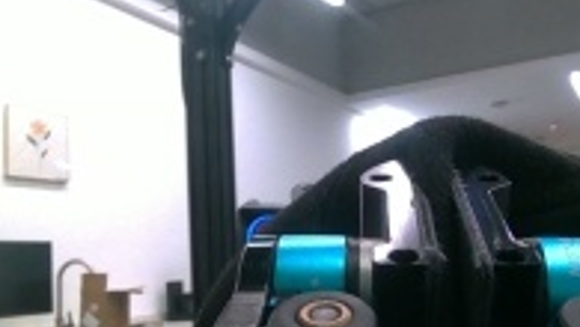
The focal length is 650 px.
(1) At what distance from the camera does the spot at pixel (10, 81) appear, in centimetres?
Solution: About 369.7 cm.
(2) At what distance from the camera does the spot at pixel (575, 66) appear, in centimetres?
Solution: About 569.2 cm.
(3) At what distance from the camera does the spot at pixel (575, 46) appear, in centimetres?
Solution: About 554.6 cm.
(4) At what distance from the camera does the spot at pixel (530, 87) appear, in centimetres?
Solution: About 609.4 cm.
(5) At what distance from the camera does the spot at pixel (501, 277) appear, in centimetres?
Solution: About 7.9 cm.
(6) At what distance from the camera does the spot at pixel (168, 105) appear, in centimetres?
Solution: About 467.3 cm.
